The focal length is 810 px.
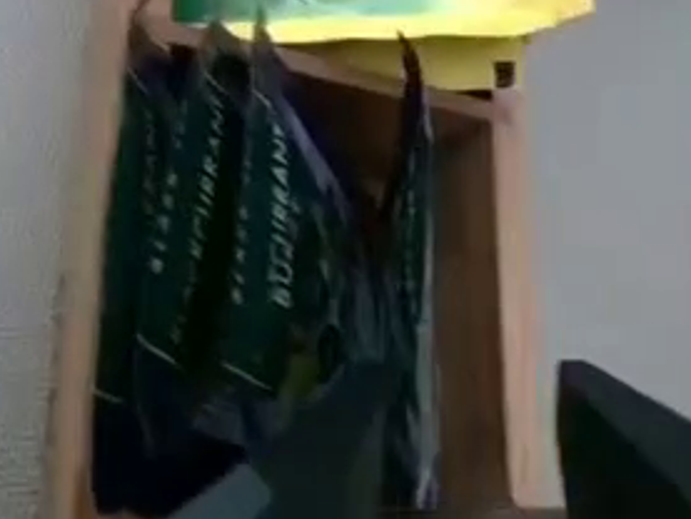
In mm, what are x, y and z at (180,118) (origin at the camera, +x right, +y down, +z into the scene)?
(-24, -21, 122)

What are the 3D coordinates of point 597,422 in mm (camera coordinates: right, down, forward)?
(27, 17, 84)

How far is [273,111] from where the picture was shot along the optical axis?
124mm

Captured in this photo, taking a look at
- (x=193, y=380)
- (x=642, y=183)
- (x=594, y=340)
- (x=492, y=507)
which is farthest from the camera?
(x=642, y=183)

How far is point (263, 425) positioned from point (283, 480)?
0.037 metres

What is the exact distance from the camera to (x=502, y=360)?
143 millimetres

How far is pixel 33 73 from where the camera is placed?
17.0 centimetres

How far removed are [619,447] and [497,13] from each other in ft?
0.288

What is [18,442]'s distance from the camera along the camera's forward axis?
0.151m

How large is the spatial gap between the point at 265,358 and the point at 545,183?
13.6cm

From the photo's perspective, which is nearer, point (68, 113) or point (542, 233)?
point (68, 113)

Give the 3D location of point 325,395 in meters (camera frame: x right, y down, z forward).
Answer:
(-0.002, 0.015, 0.092)

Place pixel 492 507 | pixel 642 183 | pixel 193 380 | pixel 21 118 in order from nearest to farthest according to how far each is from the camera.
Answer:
pixel 193 380 → pixel 492 507 → pixel 21 118 → pixel 642 183

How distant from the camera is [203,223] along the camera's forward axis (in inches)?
4.57

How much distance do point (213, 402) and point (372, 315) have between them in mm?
25

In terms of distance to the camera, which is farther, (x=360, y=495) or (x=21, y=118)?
(x=21, y=118)

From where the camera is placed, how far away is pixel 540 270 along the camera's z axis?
21.5 centimetres

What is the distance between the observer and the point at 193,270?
113mm

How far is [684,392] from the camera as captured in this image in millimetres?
228

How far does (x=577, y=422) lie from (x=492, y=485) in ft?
0.171

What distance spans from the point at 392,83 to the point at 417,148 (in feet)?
0.069

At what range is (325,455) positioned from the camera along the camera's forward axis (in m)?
0.077

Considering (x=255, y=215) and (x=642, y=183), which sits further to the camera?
(x=642, y=183)
